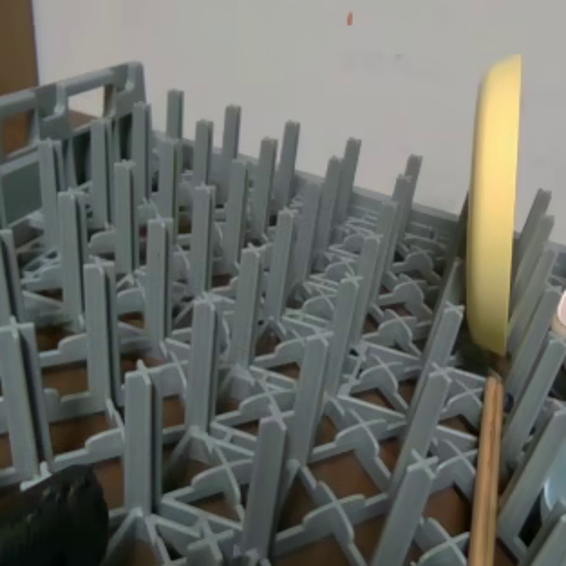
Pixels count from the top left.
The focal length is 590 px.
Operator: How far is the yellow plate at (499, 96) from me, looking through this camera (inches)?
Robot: 11 inches
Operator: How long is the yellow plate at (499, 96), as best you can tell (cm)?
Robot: 15 centimeters
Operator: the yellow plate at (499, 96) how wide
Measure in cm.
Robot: 2 centimeters
